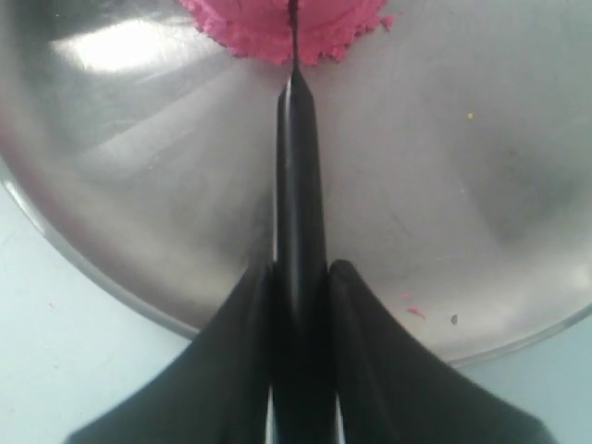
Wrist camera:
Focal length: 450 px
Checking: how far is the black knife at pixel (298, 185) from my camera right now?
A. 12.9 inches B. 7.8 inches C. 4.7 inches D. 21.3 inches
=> C
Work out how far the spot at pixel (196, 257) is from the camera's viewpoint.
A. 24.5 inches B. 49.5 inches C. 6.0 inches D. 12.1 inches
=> C
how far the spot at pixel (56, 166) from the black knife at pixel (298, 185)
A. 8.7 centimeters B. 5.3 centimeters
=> A
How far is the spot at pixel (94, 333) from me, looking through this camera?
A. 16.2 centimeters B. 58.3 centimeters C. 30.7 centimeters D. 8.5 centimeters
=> A
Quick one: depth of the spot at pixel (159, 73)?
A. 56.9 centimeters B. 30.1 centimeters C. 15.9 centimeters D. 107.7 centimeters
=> C
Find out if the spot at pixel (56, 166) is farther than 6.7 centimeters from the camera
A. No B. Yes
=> B
